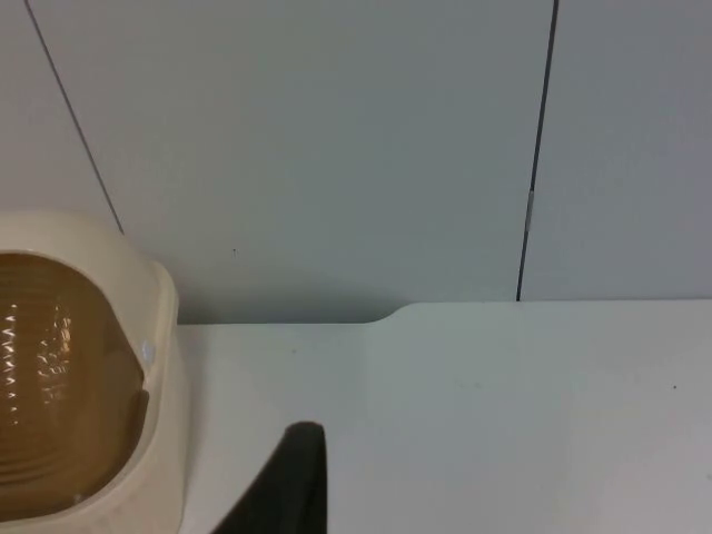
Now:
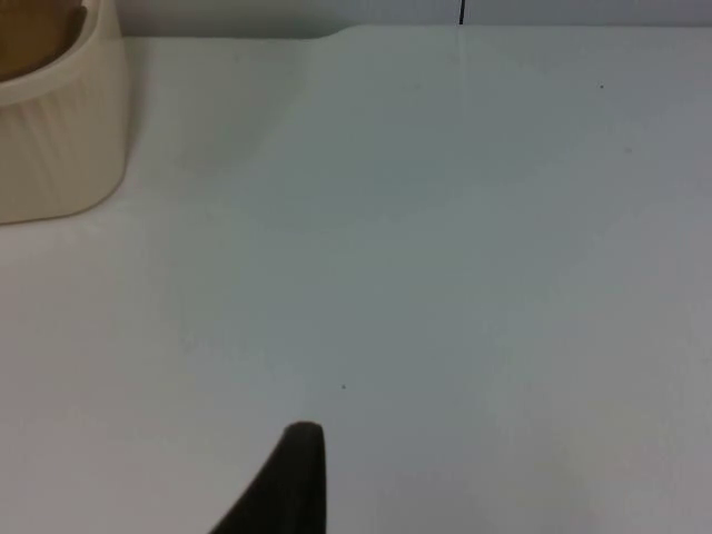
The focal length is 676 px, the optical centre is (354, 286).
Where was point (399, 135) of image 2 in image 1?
[466, 457]
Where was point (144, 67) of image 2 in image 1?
[203, 369]
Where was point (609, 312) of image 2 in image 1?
out of view
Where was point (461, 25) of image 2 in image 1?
[518, 301]
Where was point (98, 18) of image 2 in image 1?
[160, 405]
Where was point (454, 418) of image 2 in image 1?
out of view
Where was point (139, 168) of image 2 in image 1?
[200, 511]
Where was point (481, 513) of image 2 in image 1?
out of view
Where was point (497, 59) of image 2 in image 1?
[561, 347]
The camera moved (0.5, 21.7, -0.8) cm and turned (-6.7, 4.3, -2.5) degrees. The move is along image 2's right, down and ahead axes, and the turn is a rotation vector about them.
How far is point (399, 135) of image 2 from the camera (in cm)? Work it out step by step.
In image 1: (466, 457)
Lens distortion: small
With the camera's turn undone = (466, 457) rotated by (6.7, -4.3, 2.5) degrees = (407, 377)
Parallax in y = 377 - 135 = 242 px
Pixels from centre = 377 - 286 = 91 px
Depth = (focal length · move down - pixels from centre · move ahead) / parallax = (676 · 21.7 - 91 · (-0.8)) / 242 = (14669.2 - (-72.8)) / 242 = 14742 / 242 = 60.9 cm
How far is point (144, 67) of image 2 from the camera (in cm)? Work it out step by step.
In image 1: (203, 369)
Lens distortion: small
With the camera's turn undone = (203, 369) rotated by (6.7, -4.3, 2.5) degrees = (148, 283)
Parallax in y = 283 - 67 = 216 px
Pixels from centre = 283 - 286 = -3 px
Depth = (focal length · move down - pixels from centre · move ahead) / parallax = (676 · 21.7 - (-3) · (-0.8)) / 216 = (14669.2 - 2.4) / 216 = 14666.8 / 216 = 67.9 cm
